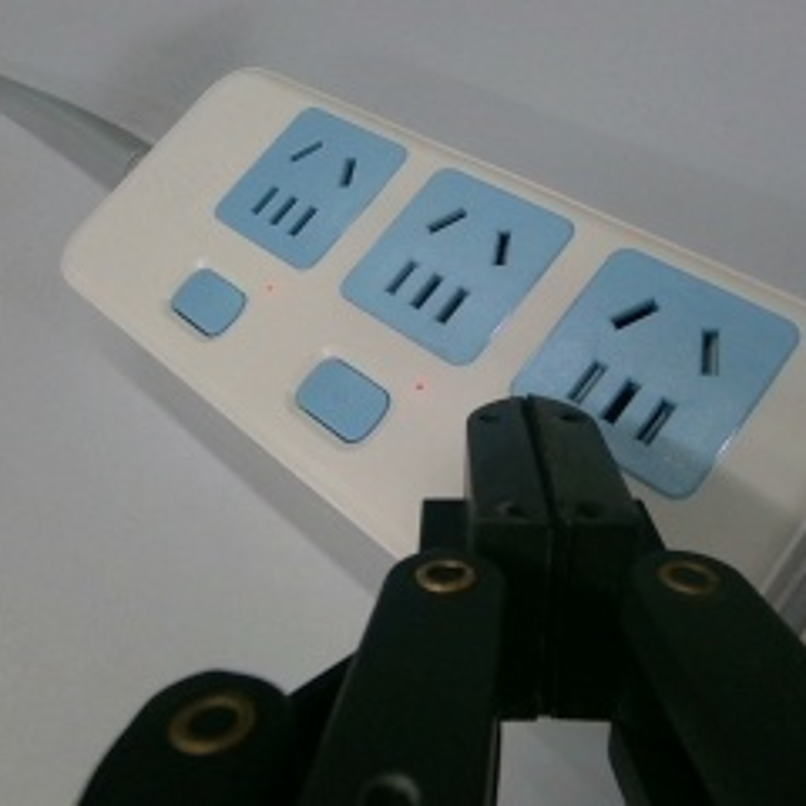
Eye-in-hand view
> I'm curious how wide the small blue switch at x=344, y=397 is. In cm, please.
Around 1.1 cm, I'd say.
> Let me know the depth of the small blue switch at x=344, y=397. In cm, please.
12.9 cm from the camera.
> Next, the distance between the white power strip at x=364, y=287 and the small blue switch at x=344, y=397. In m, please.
Roughly 0.023 m.
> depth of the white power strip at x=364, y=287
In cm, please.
13.8 cm or so.
